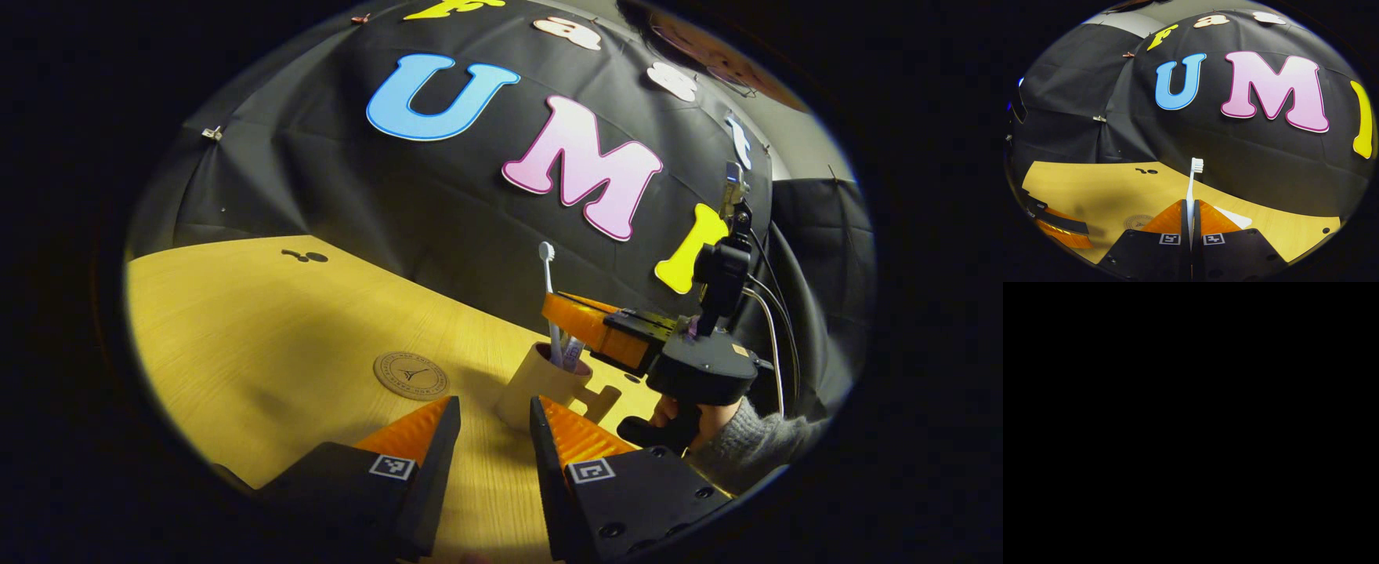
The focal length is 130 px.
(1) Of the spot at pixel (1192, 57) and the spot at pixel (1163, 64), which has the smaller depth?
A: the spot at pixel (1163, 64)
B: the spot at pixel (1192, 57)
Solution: B: the spot at pixel (1192, 57)
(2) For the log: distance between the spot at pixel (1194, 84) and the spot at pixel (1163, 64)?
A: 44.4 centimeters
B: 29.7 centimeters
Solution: B: 29.7 centimeters
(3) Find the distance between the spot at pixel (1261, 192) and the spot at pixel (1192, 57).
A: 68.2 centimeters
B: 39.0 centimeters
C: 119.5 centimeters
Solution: A: 68.2 centimeters
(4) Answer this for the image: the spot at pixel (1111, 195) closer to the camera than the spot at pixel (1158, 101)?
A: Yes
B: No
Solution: A: Yes
